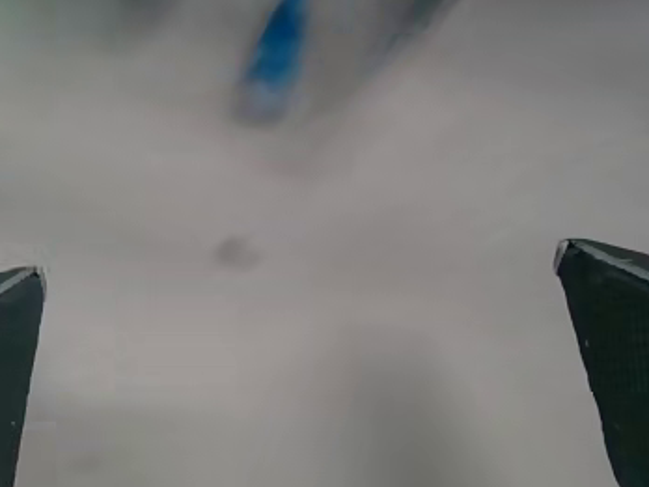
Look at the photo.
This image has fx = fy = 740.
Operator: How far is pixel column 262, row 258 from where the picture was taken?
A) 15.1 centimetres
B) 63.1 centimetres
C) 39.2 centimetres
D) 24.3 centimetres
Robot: A) 15.1 centimetres
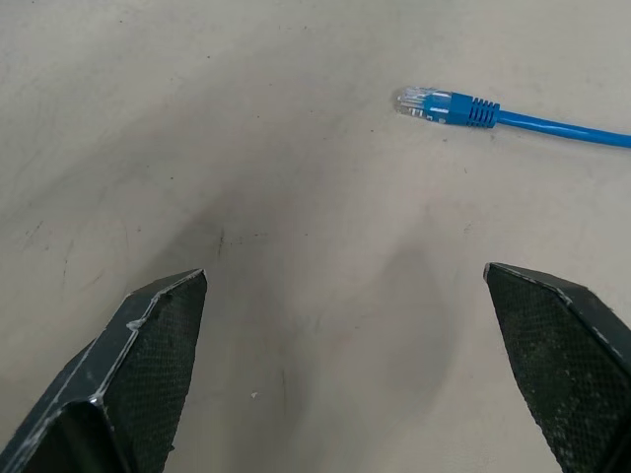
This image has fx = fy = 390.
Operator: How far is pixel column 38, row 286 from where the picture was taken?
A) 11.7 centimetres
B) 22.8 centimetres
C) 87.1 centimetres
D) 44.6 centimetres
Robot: A) 11.7 centimetres
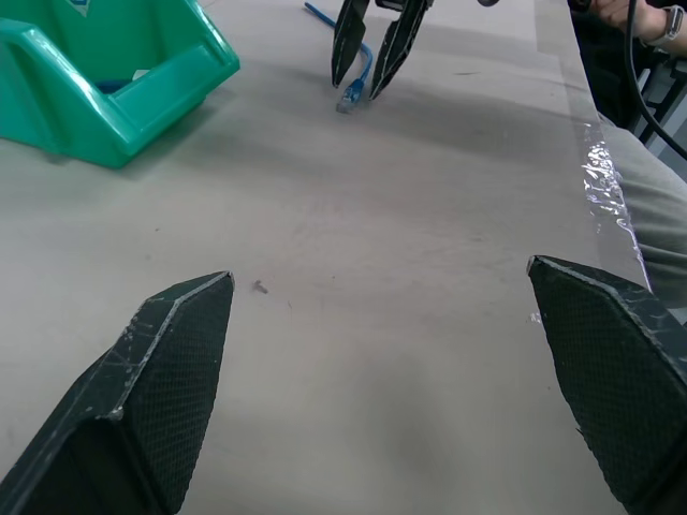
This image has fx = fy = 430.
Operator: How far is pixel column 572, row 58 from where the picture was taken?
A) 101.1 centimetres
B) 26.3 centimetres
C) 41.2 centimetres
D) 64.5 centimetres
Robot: C) 41.2 centimetres
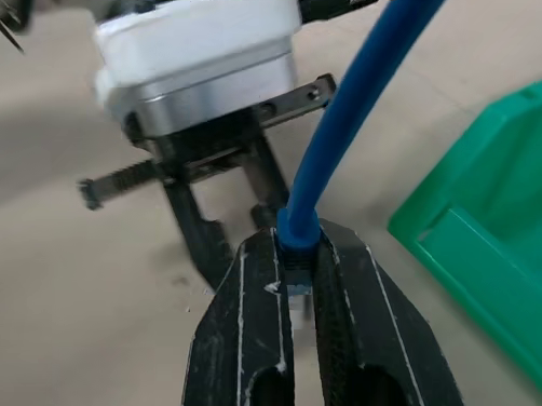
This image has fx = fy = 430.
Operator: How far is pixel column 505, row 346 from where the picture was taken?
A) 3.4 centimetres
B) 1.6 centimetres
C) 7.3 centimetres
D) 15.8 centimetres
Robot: D) 15.8 centimetres
